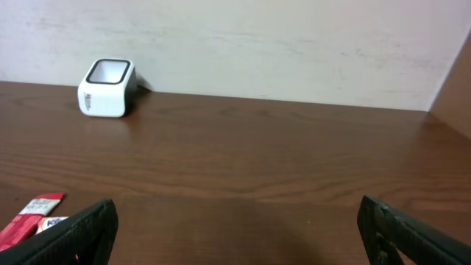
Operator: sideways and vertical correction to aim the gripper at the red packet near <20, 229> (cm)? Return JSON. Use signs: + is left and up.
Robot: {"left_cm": 22.4, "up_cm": -12.5}
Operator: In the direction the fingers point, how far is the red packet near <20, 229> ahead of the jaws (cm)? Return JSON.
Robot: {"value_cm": 11.0}
